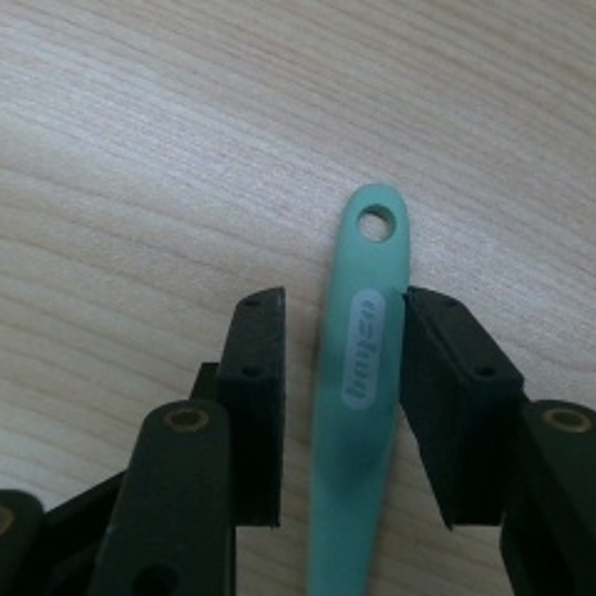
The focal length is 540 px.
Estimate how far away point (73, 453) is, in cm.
12.0
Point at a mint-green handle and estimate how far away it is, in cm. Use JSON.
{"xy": [361, 346], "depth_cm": 9.5}
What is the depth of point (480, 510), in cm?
7.6
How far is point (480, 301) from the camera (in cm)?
12.0
